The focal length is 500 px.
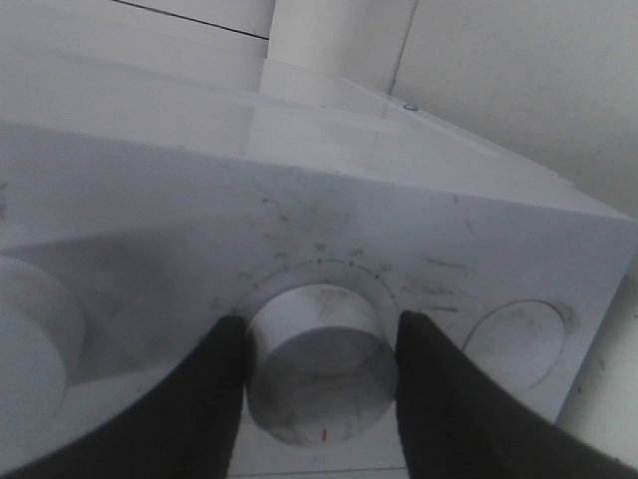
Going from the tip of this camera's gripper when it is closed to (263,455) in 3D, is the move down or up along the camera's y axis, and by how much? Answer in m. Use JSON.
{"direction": "down", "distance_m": 0.036}

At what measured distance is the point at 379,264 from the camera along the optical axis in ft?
0.422

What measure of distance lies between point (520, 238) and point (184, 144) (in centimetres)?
9.2

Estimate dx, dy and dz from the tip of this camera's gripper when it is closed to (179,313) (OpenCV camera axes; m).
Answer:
(-0.034, -0.009, 0.000)

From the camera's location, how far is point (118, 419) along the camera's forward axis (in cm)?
7.4

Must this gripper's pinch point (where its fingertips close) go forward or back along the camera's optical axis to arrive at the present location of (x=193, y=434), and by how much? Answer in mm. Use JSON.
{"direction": "back", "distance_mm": 49}

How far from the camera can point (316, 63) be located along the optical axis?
598mm

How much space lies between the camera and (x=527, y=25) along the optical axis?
9.46 inches

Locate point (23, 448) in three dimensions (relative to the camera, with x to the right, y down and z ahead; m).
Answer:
(-0.073, 0.056, 0.123)

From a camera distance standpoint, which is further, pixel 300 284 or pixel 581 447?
pixel 300 284

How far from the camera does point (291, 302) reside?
11.9 cm

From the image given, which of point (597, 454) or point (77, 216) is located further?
point (77, 216)

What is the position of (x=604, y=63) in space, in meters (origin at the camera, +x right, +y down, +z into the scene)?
(0.110, -0.060, 0.193)

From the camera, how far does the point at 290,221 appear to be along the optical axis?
118 mm

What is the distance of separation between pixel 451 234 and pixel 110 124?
0.285ft

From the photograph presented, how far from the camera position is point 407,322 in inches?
4.34

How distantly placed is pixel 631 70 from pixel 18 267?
0.201 m

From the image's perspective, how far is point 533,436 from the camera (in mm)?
70

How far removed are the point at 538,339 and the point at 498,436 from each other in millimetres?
93

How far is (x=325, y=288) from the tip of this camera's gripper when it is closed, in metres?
0.015

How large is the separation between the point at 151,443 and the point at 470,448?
1.74 inches

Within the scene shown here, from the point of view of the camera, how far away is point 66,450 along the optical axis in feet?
0.214

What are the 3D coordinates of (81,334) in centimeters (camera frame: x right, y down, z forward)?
(-5.2, 2.5, 11.1)

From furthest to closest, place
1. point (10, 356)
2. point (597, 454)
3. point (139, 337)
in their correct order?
1. point (139, 337)
2. point (10, 356)
3. point (597, 454)

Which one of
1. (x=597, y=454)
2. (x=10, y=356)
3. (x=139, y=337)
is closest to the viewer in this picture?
(x=597, y=454)

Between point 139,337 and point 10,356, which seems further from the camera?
point 139,337
